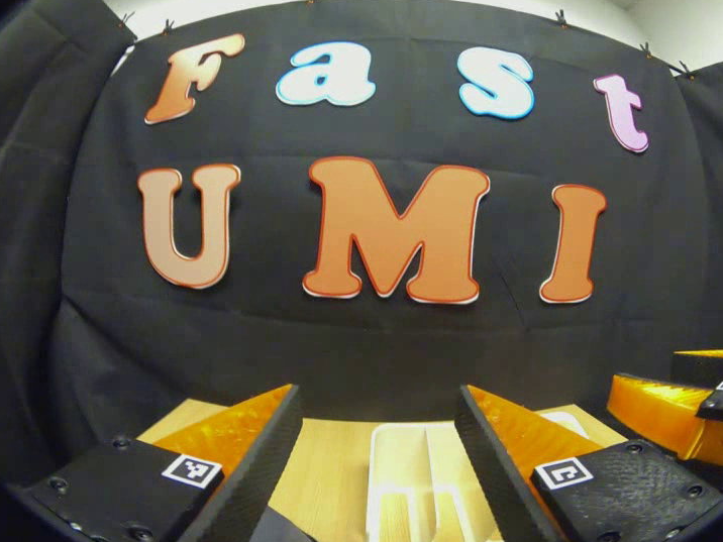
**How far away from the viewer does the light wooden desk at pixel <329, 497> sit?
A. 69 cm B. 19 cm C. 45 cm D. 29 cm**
C.

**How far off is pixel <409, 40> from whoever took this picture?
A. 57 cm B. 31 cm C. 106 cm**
A.

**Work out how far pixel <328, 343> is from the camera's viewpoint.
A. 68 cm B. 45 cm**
A.

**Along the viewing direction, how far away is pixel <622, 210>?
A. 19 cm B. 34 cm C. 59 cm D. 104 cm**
C.

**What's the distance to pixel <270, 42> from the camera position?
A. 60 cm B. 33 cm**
A.

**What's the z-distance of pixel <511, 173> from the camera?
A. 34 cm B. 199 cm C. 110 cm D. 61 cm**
D.

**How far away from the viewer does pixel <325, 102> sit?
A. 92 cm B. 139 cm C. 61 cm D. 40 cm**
C.

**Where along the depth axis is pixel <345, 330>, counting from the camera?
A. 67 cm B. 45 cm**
A.

